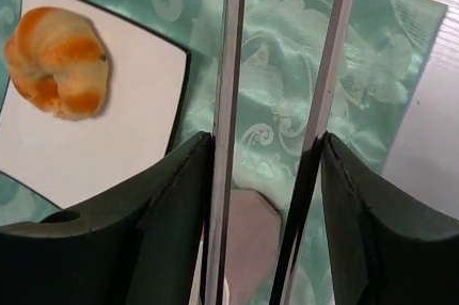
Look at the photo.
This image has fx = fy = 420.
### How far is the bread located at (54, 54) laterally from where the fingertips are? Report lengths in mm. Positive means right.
-198

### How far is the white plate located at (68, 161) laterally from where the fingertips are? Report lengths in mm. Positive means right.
-215

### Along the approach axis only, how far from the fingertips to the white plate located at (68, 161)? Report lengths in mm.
134

